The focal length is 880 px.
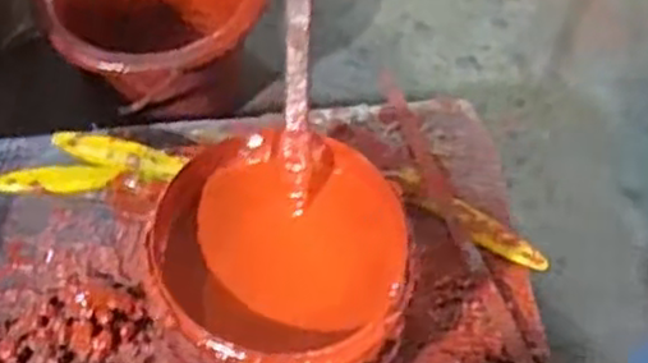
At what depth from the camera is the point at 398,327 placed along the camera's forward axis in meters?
0.463

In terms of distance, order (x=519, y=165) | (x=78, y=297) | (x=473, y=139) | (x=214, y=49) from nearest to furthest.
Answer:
1. (x=78, y=297)
2. (x=473, y=139)
3. (x=214, y=49)
4. (x=519, y=165)

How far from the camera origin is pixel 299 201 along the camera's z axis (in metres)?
0.512

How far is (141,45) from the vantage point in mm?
944

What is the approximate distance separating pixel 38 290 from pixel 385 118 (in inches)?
11.37

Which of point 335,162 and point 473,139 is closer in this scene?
point 335,162

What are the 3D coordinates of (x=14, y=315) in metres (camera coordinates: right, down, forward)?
(-0.209, 0.091, 0.585)

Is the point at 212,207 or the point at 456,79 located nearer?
the point at 212,207

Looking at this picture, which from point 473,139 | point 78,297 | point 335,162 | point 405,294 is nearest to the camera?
point 405,294

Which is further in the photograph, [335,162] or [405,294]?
[335,162]

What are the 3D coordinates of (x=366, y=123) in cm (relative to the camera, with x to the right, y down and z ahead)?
(3.2, -4.5, 68.3)

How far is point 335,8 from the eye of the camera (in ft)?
3.342

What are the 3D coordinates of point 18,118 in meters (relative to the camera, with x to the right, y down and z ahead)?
(-0.354, -0.073, 0.994)

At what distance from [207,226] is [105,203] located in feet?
0.536

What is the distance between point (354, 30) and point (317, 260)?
0.555m

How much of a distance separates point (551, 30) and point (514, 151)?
0.597 ft

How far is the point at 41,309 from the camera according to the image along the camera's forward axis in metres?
0.583

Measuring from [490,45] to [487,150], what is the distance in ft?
1.148

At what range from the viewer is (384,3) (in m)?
1.027

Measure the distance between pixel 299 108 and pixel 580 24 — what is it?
1.998ft

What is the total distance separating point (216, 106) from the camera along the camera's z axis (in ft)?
2.724

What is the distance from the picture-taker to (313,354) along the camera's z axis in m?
0.444

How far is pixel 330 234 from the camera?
1.651 ft
